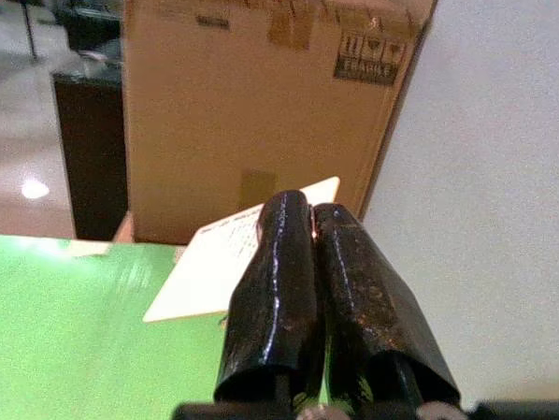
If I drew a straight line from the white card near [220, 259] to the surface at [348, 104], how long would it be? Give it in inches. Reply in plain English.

Looks like 13.6 inches.

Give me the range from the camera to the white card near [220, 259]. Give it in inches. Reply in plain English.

The depth is 6.2 inches.

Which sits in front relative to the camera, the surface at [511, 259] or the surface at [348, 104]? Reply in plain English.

I'd say the surface at [511, 259].

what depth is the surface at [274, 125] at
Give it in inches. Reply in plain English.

Maybe 17.9 inches.

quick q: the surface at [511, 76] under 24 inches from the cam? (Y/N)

Y.

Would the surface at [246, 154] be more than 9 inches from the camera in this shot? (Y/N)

Y.

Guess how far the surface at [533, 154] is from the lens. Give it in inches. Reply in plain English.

I'd say 10.6 inches.

